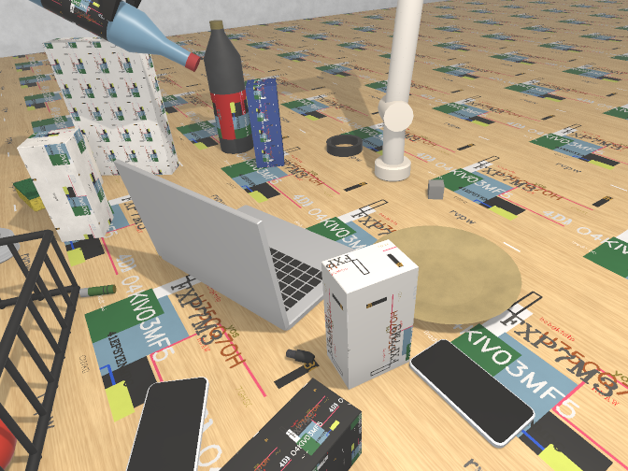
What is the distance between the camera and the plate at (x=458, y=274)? 0.680 m
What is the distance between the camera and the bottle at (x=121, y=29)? 0.770 m
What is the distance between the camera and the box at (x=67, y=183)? 0.776 m
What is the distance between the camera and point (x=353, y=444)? 0.428 m
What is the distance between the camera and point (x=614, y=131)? 1.138 m
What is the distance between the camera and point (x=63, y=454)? 0.484 m
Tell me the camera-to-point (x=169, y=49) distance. 0.805 m
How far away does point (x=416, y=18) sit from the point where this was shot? 0.792 m
